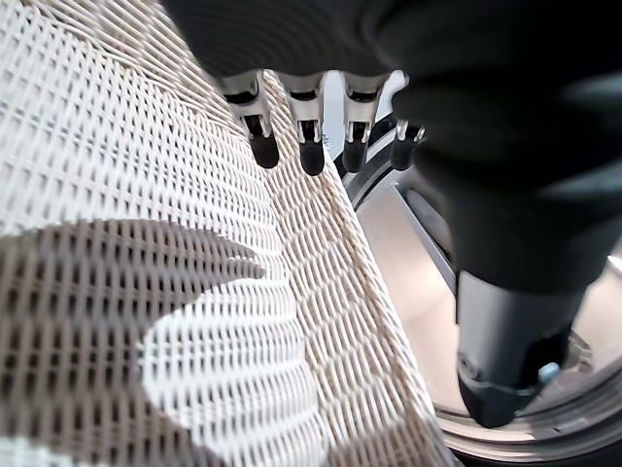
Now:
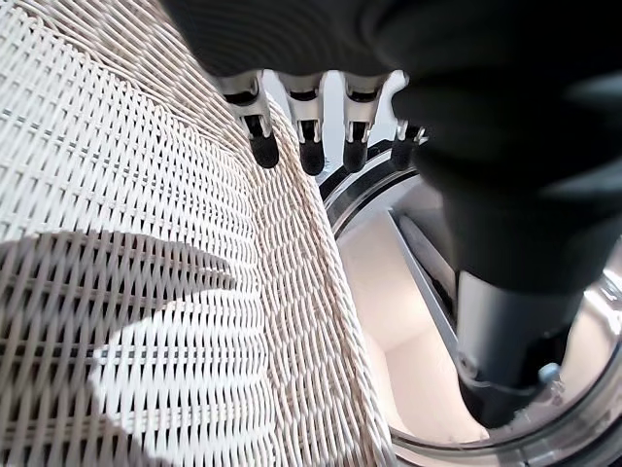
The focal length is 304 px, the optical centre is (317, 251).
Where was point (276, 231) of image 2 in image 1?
[297, 215]
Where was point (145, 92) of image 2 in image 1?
[151, 79]
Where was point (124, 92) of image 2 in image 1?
[131, 81]
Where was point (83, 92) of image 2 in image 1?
[91, 85]
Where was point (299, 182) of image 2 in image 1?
hidden
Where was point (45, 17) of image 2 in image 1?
[40, 5]
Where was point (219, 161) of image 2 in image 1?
[231, 146]
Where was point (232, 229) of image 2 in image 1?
[250, 215]
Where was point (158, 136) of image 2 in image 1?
[170, 125]
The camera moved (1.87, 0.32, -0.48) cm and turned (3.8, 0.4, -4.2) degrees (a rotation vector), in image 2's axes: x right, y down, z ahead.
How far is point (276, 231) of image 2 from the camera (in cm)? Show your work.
Same point in image 1: (297, 215)
Lens distortion: small
With the camera's turn undone = (297, 215) rotated by (-3.8, -0.4, 4.2) degrees = (297, 234)
Parallax in x = 297 - 276 = 21 px
Pixels from centre = 297 - 317 = -20 px
Depth = (focal length * move right - pixels from centre * move ahead) / parallax = (304 * 1.87 - (-20) * (-0.48)) / 21 = (568.48 - 9.6) / 21 = 558.88 / 21 = 26.6 cm
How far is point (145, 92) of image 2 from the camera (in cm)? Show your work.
Same point in image 1: (151, 79)
Lens distortion: small
With the camera's turn undone = (151, 79) rotated by (-3.8, -0.4, 4.2) degrees = (166, 93)
Parallax in x = 166 - 145 = 21 px
Pixels from centre = 166 - 317 = -151 px
Depth = (focal length * move right - pixels from centre * move ahead) / parallax = (304 * 1.87 - (-151) * (-0.48)) / 21 = (568.48 - 72.48) / 21 = 496 / 21 = 23.6 cm
